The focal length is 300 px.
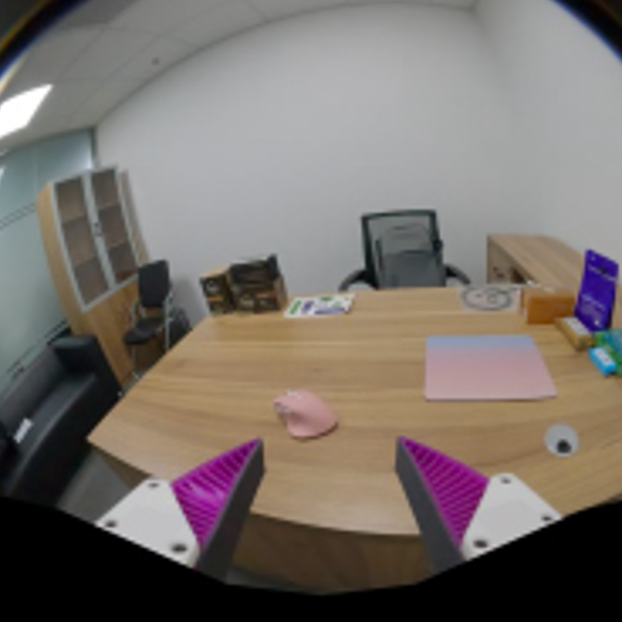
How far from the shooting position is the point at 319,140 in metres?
1.74

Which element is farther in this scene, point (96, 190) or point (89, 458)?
point (96, 190)

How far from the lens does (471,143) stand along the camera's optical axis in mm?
1452

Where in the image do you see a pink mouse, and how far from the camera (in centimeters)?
(302, 414), 45.2 centimeters

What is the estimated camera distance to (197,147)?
195.6cm

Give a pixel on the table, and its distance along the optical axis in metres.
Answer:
(349, 441), 0.417 metres

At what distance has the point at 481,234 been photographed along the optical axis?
67.01 inches

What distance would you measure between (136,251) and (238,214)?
3.692 ft

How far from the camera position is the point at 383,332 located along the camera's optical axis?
69.0 centimetres

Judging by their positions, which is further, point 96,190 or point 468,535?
point 96,190

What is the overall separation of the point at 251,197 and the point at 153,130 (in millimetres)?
1243

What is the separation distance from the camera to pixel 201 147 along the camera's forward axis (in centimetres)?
195.0

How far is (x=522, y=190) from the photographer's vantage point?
57.58 inches

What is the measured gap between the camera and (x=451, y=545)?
58 mm

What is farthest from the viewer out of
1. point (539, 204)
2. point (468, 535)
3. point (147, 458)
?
point (539, 204)

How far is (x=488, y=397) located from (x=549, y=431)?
0.13 m

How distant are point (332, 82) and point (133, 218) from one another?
6.846ft

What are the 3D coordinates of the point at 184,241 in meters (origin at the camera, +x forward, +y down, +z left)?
(2.360, -0.611, 1.101)

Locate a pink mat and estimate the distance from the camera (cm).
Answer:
[488, 370], 47.9 cm

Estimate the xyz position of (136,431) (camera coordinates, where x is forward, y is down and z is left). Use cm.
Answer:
(51.1, 24.8, 37.5)
